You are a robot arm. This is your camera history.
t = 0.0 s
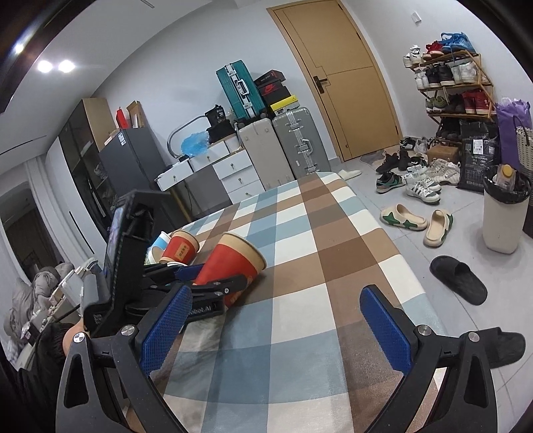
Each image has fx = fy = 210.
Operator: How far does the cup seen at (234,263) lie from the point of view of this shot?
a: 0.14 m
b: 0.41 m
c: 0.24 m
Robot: c
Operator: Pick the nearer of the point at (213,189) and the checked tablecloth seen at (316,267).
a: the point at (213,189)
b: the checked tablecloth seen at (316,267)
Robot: b
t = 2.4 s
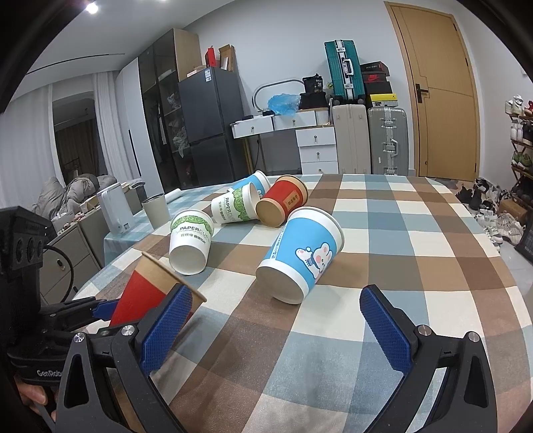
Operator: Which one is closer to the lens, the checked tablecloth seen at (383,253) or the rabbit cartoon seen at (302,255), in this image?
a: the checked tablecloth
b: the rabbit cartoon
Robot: b
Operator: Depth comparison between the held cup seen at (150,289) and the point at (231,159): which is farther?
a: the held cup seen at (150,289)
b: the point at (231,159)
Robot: b
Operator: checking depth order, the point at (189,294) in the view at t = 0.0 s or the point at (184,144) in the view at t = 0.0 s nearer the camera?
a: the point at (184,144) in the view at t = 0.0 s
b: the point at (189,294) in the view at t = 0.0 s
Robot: b
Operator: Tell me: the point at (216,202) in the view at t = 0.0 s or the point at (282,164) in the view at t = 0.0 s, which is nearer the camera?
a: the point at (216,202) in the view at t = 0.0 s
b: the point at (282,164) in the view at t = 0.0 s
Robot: b
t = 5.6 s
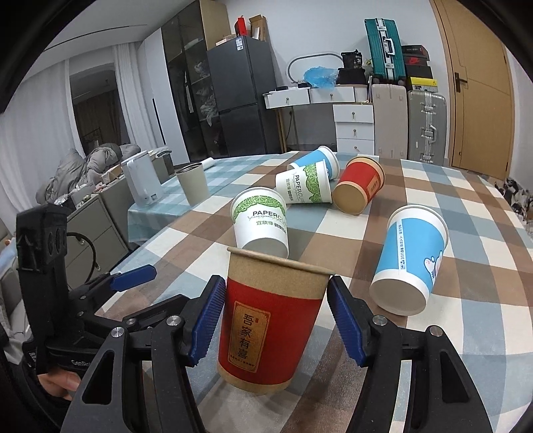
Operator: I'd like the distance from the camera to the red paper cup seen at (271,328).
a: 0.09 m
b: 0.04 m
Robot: a
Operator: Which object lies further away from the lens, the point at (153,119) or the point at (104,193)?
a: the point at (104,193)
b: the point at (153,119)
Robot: b
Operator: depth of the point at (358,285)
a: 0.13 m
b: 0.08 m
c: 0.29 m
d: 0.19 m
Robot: d
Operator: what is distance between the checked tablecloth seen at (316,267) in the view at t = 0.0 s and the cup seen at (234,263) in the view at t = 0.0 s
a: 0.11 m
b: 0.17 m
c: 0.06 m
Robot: a
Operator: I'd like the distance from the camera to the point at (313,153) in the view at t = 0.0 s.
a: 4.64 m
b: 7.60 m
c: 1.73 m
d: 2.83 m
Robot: c
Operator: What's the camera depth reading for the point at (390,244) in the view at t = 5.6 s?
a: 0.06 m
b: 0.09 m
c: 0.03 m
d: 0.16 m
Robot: d
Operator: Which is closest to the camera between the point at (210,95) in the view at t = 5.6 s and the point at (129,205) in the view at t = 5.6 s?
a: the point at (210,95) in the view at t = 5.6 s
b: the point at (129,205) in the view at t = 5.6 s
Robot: b
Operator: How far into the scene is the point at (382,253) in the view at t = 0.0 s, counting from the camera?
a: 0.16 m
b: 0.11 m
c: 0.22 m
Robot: c
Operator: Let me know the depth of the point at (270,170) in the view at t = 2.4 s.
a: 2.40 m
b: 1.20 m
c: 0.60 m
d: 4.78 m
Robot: a
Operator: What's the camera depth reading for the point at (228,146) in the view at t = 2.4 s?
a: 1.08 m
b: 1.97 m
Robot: b
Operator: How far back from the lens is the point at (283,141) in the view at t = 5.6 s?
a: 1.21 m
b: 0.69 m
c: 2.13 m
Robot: c
